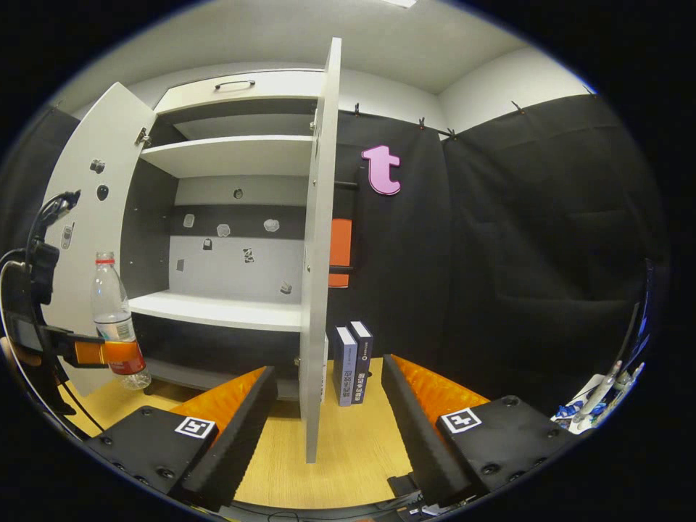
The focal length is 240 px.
| the surface at (506,292) z distance from camera | 29.4 inches |
| the surface at (232,265) z distance from camera | 26.0 inches |
| the surface at (420,270) z distance from camera | 38.6 inches |
| the surface at (339,238) z distance from camera | 35.6 inches |
| the surface at (138,271) z distance from camera | 16.6 inches |
| the surface at (180,183) z distance from camera | 23.6 inches |
| distance from camera to the surface at (255,286) | 26.8 inches |
